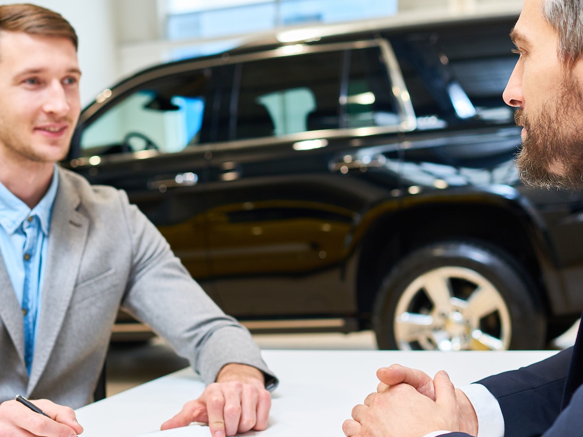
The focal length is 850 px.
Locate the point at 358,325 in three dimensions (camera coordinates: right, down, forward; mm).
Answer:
(319, 512, 4071)

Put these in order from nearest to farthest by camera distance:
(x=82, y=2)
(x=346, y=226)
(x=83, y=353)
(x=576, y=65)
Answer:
1. (x=576, y=65)
2. (x=83, y=353)
3. (x=346, y=226)
4. (x=82, y=2)

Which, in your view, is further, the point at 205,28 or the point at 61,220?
the point at 205,28

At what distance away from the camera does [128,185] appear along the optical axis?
4311mm

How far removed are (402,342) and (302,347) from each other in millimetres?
1670

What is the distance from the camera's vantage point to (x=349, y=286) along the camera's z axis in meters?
3.94

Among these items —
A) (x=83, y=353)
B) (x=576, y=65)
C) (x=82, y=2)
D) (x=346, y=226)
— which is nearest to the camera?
(x=576, y=65)

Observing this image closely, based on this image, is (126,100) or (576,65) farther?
(126,100)

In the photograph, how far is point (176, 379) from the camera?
1745mm

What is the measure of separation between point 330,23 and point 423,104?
8869mm

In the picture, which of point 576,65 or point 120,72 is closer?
point 576,65

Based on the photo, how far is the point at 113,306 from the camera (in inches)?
73.0

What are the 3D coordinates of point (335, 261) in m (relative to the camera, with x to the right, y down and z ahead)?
(0.20, 0.20, 3.92)

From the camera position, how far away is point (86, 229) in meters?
1.86

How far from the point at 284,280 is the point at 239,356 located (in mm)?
2446

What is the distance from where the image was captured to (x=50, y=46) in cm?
191

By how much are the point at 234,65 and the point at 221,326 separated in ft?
8.89

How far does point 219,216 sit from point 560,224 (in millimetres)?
1590

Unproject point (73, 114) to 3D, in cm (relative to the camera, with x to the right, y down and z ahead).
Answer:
(-49, -23, 195)

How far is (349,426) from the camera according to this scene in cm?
111

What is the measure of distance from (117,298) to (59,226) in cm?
19

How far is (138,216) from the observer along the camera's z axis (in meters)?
1.99

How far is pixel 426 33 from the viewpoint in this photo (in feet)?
12.8
